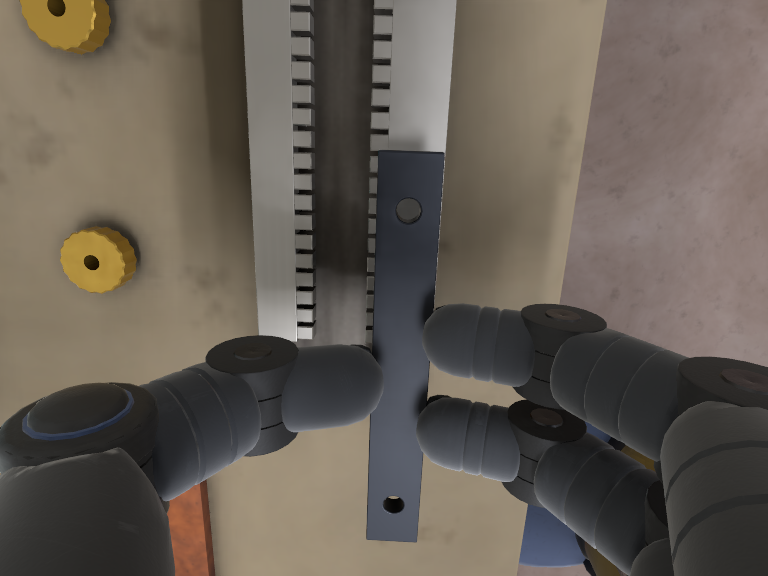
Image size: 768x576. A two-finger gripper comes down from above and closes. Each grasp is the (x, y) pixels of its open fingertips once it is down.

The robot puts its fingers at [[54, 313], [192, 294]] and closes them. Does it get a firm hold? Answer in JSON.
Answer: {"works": false, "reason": "slips"}

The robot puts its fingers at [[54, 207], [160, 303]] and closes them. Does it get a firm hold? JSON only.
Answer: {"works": true}

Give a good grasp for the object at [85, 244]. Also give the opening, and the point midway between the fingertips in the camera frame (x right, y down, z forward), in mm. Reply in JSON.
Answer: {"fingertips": [[81, 202], [135, 306]], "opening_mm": 50, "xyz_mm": [-122, -14, 202]}

